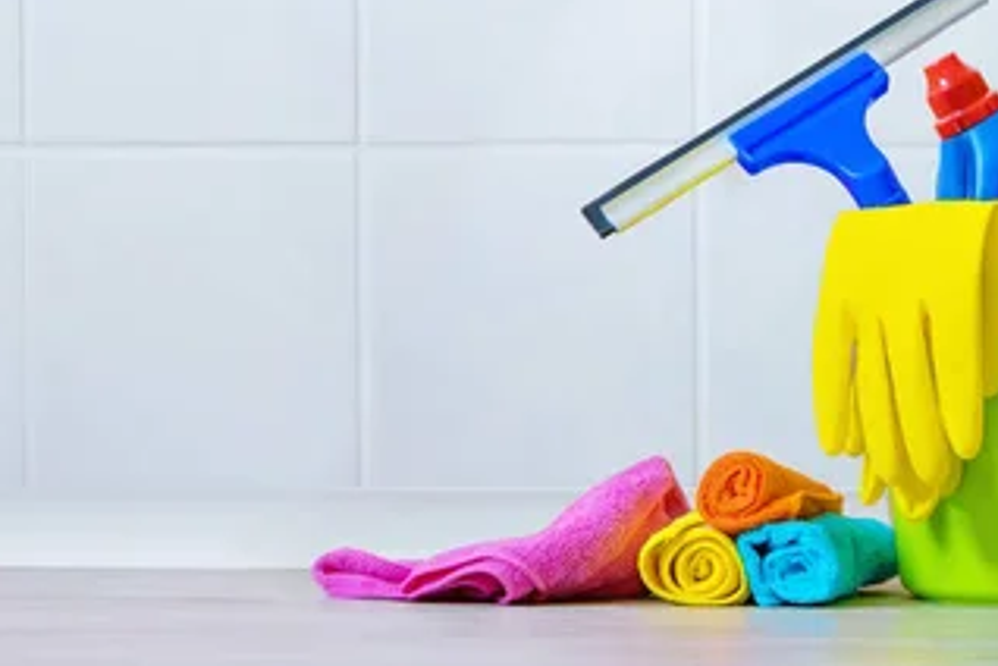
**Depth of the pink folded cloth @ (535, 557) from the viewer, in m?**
~1.974 metres.

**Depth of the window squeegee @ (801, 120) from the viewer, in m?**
~1.999 metres.

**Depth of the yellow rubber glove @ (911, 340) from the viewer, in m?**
~1.917 metres.

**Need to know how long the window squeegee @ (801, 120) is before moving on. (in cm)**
~23.8 centimetres.

